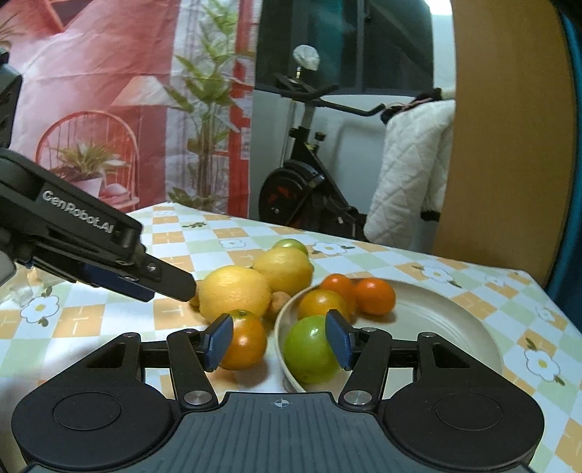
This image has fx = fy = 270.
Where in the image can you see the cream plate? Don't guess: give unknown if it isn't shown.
(455, 320)
